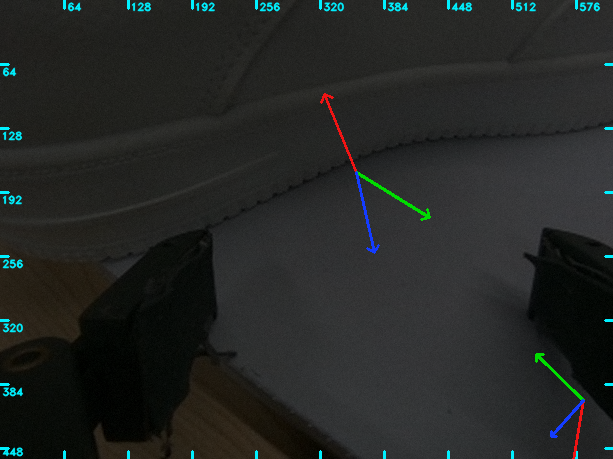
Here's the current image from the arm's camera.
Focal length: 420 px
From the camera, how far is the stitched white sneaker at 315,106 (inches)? ~4.0 inches
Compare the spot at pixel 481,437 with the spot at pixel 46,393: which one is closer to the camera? the spot at pixel 46,393
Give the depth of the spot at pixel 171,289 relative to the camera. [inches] ~2.8 inches
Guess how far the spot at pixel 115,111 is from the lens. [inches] ~3.4 inches
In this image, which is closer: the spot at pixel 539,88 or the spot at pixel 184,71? the spot at pixel 184,71
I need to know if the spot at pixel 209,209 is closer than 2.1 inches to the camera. no
